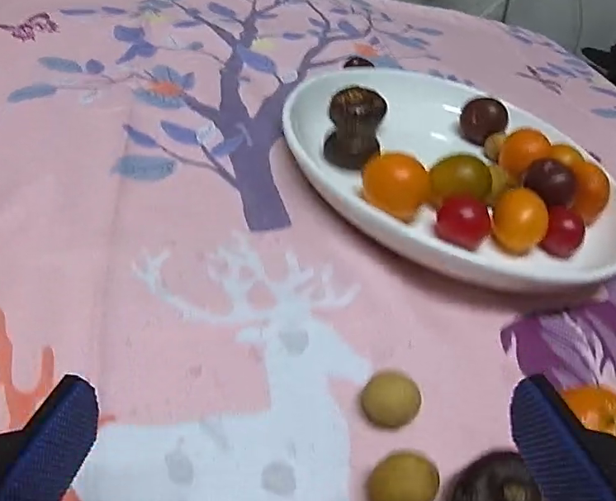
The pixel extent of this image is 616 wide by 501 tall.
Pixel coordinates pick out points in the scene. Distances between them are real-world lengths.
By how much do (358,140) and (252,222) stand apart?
0.308 feet

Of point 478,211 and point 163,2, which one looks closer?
point 478,211

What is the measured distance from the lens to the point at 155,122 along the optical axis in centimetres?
33.4

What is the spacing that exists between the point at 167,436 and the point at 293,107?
0.726ft

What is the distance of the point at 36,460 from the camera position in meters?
0.080

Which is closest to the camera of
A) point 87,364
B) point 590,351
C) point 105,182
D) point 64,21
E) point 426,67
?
point 87,364

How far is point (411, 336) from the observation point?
0.764ft

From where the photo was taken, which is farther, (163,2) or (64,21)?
(163,2)

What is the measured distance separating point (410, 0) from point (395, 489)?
1.183 m

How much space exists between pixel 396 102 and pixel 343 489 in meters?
0.315

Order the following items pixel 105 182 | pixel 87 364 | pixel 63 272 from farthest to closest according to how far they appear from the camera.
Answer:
pixel 105 182 → pixel 63 272 → pixel 87 364

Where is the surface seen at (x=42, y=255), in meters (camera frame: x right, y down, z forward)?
(-0.130, 0.003, 0.225)

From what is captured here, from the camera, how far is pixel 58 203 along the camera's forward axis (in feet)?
0.830

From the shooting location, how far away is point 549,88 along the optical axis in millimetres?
567

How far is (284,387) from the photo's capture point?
0.203m

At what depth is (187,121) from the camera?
34.5 centimetres

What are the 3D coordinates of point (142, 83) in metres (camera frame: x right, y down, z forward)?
(-0.131, -0.132, 0.372)

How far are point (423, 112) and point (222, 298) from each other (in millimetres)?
258

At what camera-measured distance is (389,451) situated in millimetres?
189

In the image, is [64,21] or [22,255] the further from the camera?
[64,21]

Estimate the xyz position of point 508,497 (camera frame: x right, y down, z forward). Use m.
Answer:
(0.073, 0.090, 0.159)

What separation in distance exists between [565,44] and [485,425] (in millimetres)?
1400

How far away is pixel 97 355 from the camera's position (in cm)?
19.3
